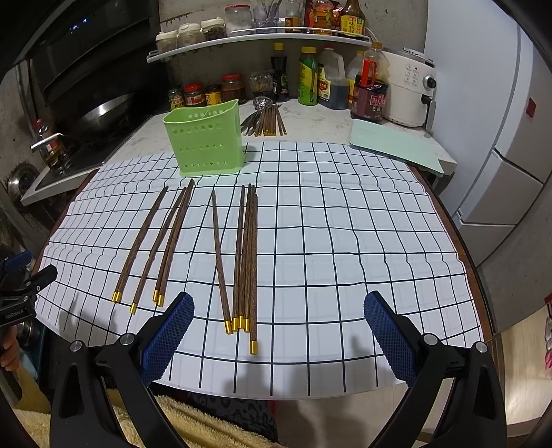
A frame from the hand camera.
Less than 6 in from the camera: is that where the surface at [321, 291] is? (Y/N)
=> N
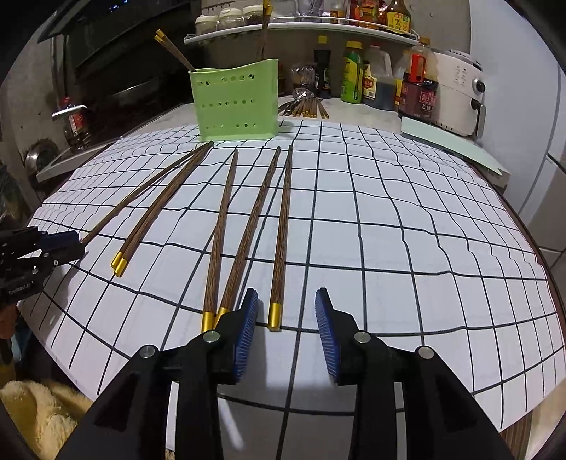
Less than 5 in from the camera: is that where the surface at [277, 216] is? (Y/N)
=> N
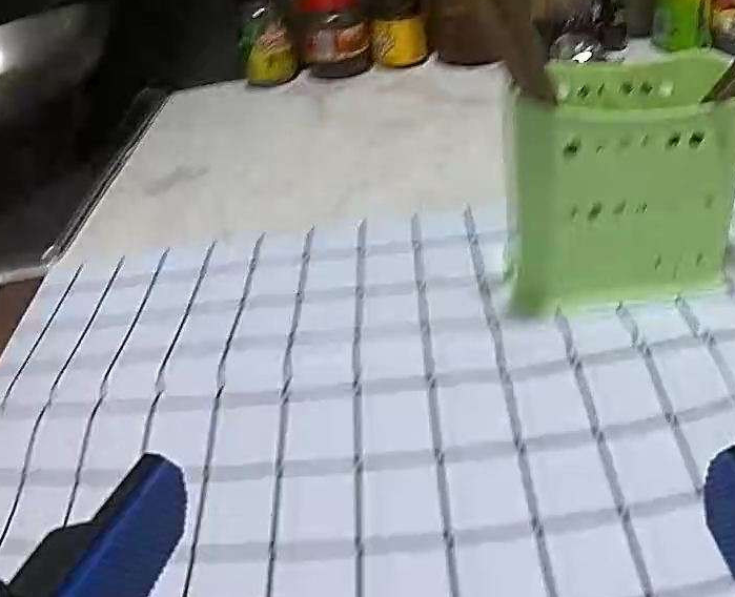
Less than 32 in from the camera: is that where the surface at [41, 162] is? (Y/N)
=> Y
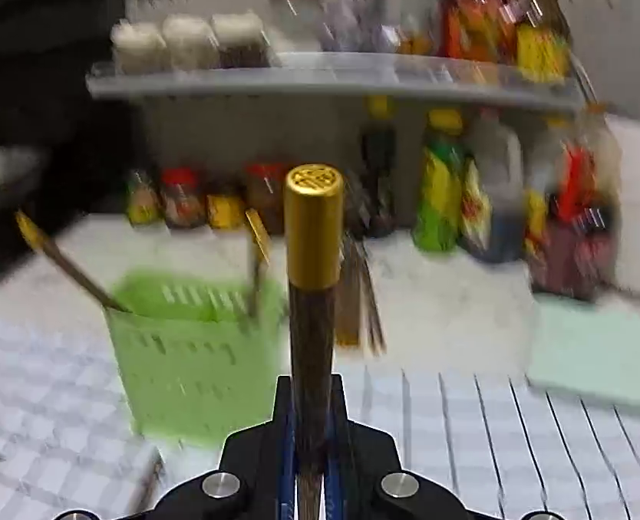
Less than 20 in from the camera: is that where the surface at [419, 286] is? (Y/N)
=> N
